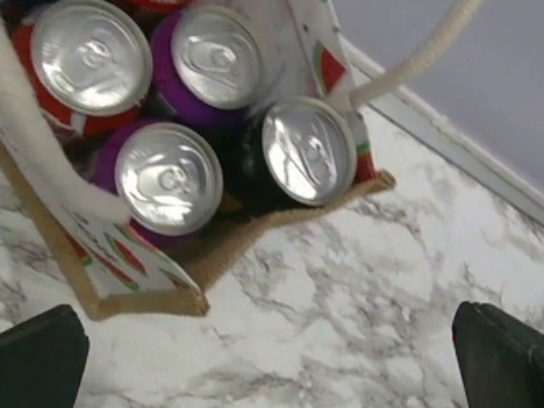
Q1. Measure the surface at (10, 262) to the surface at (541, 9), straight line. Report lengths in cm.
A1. roughly 38 centimetres

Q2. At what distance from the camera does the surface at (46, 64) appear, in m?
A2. roughly 0.29 metres

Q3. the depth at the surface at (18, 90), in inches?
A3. roughly 6 inches

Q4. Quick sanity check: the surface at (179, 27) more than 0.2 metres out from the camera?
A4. yes

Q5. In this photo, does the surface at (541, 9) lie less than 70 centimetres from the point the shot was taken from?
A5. yes

